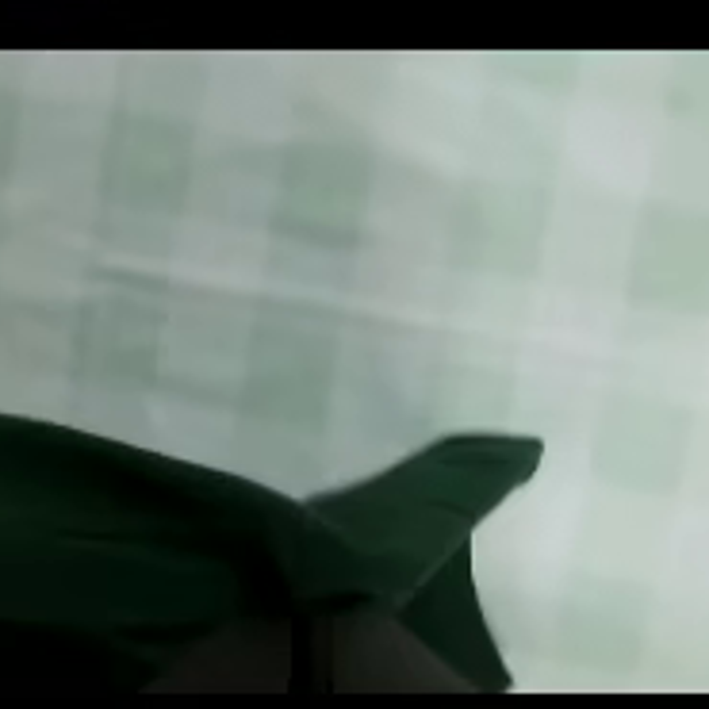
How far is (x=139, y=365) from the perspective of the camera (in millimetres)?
395

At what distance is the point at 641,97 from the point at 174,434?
0.256m

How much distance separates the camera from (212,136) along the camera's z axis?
400 millimetres

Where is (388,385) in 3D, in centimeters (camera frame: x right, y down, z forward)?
(1.6, 1.4, 40.0)

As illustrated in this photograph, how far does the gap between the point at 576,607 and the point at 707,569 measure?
0.195 ft

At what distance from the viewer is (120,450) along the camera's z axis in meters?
0.389

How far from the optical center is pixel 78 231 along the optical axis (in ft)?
1.295

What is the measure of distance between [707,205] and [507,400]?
0.399 ft

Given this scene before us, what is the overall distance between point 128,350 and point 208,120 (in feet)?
0.359

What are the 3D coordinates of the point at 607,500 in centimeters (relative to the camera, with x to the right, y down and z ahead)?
(11.3, 6.6, 39.9)

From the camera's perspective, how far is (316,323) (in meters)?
0.399

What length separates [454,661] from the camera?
1.280 ft

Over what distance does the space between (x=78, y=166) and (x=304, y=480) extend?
17.5 centimetres

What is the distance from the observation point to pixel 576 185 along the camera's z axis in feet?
1.331

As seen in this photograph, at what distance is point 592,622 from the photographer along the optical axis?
0.397 metres

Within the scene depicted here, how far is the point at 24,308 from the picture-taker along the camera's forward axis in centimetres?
39.3

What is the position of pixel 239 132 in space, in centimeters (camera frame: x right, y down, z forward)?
(-5.2, -9.9, 40.0)

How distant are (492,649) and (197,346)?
0.192m
